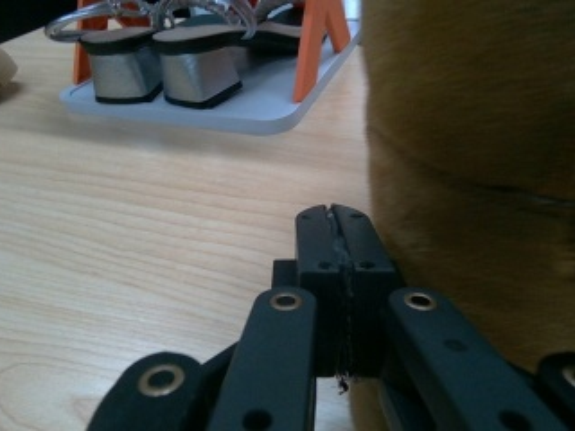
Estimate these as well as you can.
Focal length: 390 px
Depth-wise, the spot at (132, 40) exceeds the spot at (529, 207) by 8.9 in.
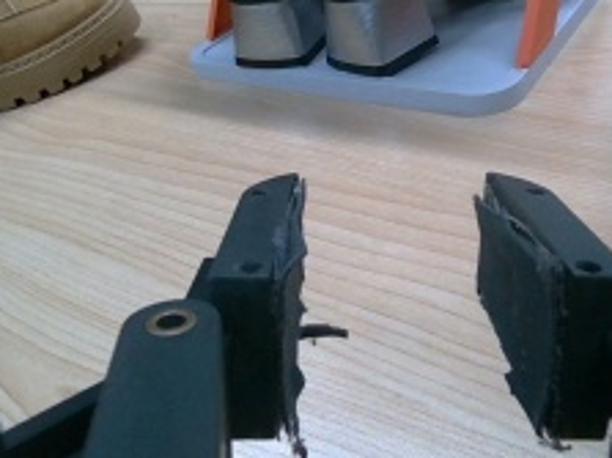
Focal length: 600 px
Depth-wise, the spot at (23, 201) exceeds the spot at (179, 229) by 2.3 in.
